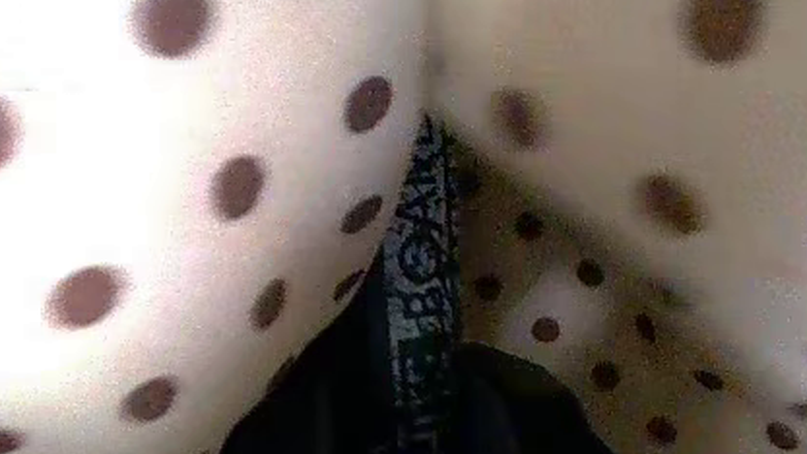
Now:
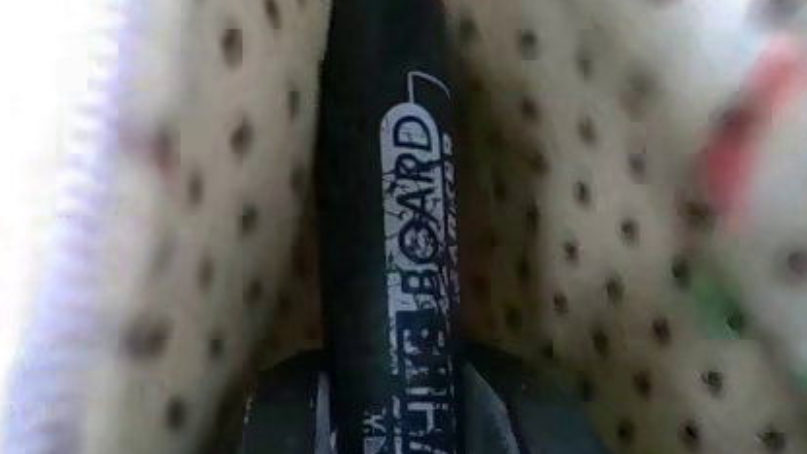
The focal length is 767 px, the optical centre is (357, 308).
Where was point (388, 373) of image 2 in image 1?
moved
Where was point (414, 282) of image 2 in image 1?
moved
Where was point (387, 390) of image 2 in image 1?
moved
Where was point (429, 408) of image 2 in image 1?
moved
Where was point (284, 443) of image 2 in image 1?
on the gripper
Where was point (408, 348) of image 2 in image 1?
moved
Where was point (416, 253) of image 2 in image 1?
moved
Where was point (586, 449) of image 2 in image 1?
on the gripper
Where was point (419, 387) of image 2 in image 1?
moved
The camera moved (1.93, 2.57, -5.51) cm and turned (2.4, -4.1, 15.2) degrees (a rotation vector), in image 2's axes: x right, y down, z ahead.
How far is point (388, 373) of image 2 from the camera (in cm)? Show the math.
In image 1: it moved, so can't triangulate
Depth by eye ≈ 8.3 cm
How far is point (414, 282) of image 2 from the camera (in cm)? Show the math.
In image 1: it moved, so can't triangulate
Depth by eye ≈ 8.7 cm
